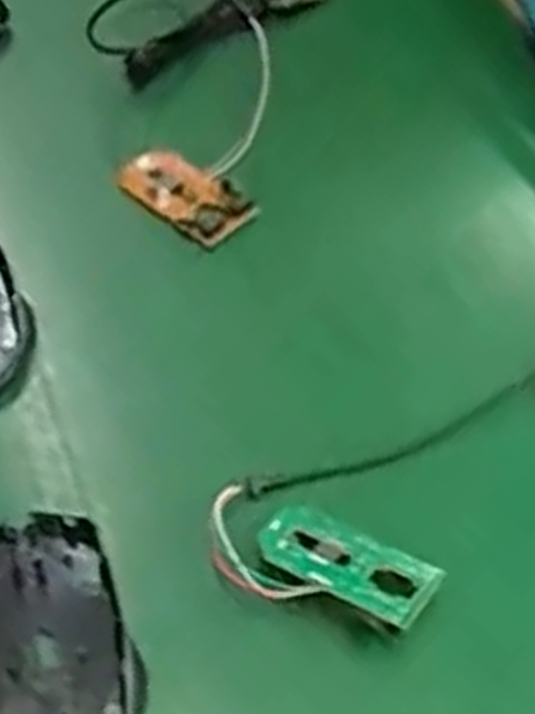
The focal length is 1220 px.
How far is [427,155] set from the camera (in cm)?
71.9

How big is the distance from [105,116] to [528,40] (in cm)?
23.3

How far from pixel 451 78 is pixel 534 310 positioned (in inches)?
5.38

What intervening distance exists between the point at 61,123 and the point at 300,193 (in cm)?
14.5

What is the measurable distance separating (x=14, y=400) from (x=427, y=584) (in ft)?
0.658

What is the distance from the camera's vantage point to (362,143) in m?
0.735

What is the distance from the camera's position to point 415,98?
726 mm

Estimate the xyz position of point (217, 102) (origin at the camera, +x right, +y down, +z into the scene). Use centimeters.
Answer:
(-3.0, -14.1, 72.0)

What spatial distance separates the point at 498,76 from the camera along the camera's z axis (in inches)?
27.94

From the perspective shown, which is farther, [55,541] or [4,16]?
[4,16]

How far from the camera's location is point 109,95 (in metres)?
0.700

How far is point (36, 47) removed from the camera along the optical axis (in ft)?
2.323

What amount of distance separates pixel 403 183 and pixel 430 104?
0.045m

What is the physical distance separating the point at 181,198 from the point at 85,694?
0.925ft

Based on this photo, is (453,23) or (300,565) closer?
(300,565)

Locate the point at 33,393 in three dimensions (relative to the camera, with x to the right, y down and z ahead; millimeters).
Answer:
(-104, 16, 541)

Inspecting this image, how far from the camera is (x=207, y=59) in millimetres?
721

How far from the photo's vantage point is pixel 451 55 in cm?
72.0

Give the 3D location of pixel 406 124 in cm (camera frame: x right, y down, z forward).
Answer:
(7.7, -12.8, 72.5)

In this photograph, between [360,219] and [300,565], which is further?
[360,219]

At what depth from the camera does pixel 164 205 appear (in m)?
0.623
